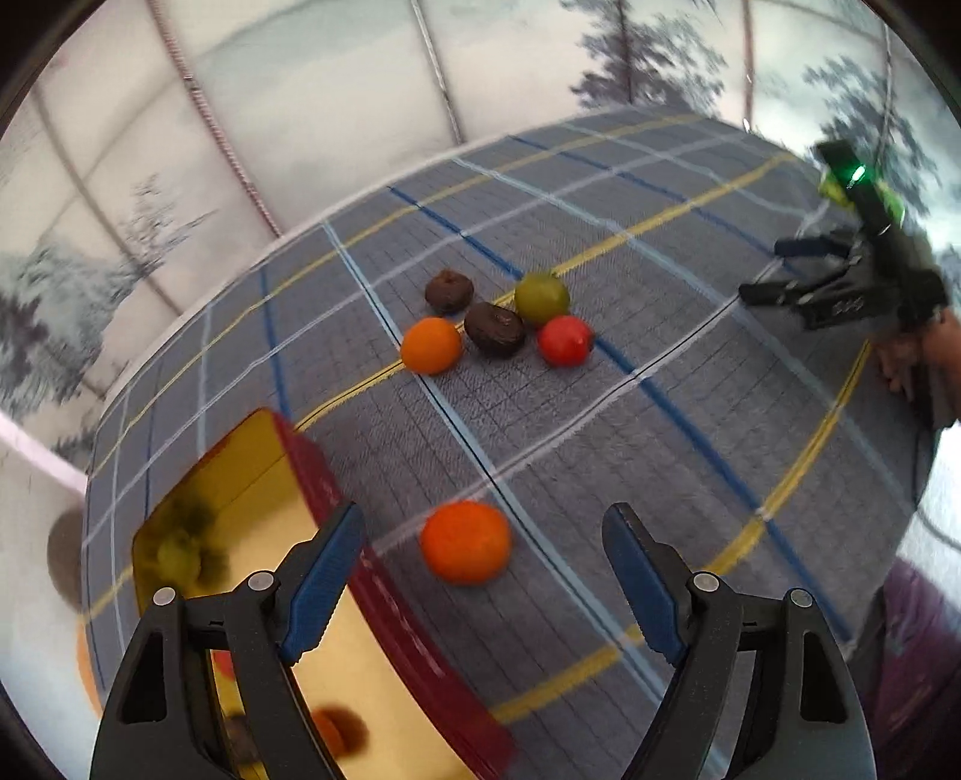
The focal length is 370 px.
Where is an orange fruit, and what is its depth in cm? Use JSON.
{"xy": [465, 540], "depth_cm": 15.0}
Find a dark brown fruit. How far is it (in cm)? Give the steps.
Pixel: (495, 329)
Edges: (464, 321), (523, 341)
Size in pixels = √((523 - 464)² + (341 - 321)²) = 62 px
Physical size ≈ 3.8 cm
Depth = focal length · physical size / size in pixels = 370 · 3.8 / 62 = 22.7 cm
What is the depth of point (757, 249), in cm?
24.4
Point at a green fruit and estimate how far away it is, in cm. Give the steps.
Pixel: (542, 299)
Edges: (515, 309), (565, 285)
Size in pixels = √((565 - 515)² + (309 - 285)²) = 55 px
Physical size ≈ 3.5 cm
Depth = focal length · physical size / size in pixels = 370 · 3.5 / 55 = 23.5 cm
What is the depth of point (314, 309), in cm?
31.9
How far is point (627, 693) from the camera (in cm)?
12.1
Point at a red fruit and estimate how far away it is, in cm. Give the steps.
Pixel: (565, 342)
Edges: (537, 341), (593, 341)
Size in pixels = 593 - 537 = 56 px
Physical size ≈ 3.2 cm
Depth = focal length · physical size / size in pixels = 370 · 3.2 / 56 = 21.1 cm
